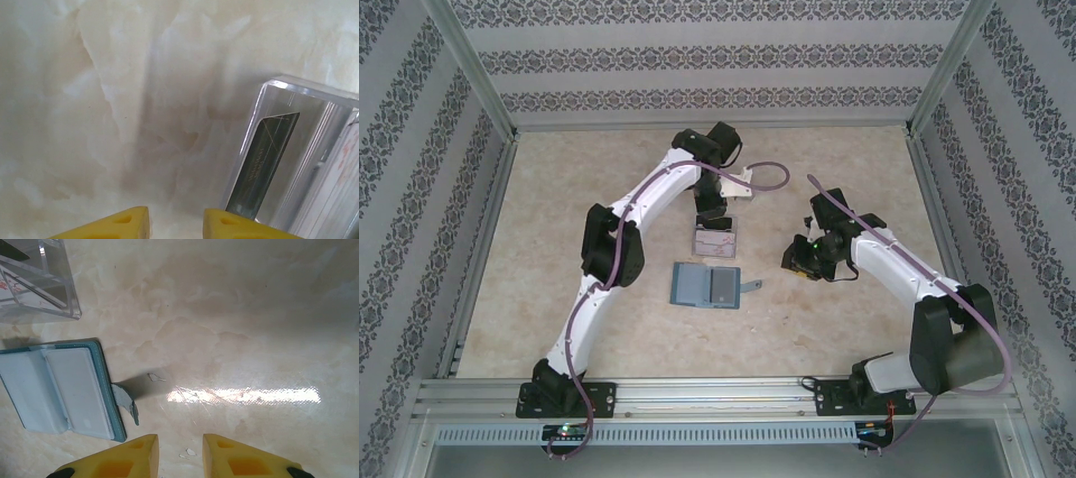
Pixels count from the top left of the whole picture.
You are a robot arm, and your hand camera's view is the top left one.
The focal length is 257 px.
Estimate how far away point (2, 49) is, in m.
0.153
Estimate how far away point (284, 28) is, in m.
0.132
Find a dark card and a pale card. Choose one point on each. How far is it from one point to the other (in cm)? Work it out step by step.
Dark card: pixel (263, 157), depth ≈ 15.3 cm
Pale card: pixel (350, 160), depth ≈ 14.8 cm
Gap in the image plane ≈ 5.0 cm
Depth gap = 15.3 − 14.8 = 0.5 cm
Straight-line distance = √(gap in the image plane² + depth gap²) = √(5.0² + 0.5²) = 5.0 cm
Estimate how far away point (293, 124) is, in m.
0.144
